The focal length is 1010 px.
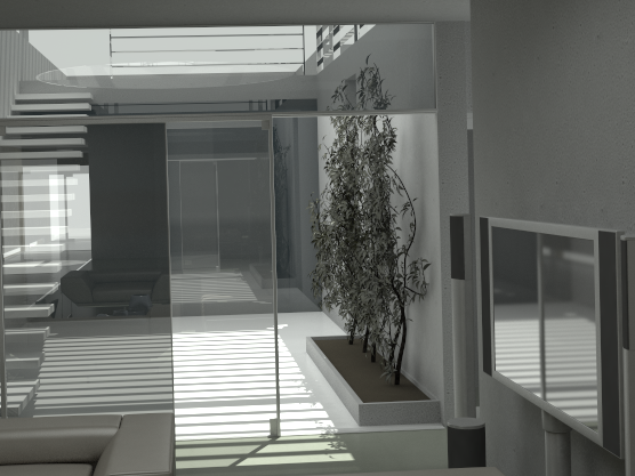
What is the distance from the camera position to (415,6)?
20.0 ft

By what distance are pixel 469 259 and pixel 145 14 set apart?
7.99 feet

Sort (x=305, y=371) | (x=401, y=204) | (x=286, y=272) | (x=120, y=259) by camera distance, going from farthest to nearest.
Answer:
(x=286, y=272) → (x=305, y=371) → (x=401, y=204) → (x=120, y=259)

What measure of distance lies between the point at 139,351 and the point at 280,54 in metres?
2.14

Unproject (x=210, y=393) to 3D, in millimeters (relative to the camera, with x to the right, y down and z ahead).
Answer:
(-697, 1010, 6610)

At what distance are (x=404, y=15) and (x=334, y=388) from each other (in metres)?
3.10

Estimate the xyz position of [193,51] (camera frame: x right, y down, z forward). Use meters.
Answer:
(-0.81, -1.21, 6.52)

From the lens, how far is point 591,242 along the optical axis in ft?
12.1

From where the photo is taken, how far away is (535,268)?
430cm

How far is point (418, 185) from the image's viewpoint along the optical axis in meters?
7.36

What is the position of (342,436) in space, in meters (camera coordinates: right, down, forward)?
(0.16, 1.29, 6.65)

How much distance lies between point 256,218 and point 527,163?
6.98 ft

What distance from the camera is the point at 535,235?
4.28m

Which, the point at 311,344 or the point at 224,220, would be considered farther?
the point at 311,344

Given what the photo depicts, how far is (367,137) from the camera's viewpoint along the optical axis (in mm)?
9341

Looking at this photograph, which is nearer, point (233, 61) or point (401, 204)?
point (233, 61)

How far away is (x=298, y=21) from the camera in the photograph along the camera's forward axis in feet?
21.3

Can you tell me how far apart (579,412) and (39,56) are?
4155mm

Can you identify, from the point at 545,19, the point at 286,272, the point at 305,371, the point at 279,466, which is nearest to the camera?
the point at 545,19

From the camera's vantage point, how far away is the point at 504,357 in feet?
15.7

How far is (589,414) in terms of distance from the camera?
3.78 m

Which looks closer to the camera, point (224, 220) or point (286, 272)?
point (224, 220)

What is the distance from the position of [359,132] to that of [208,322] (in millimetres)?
3709
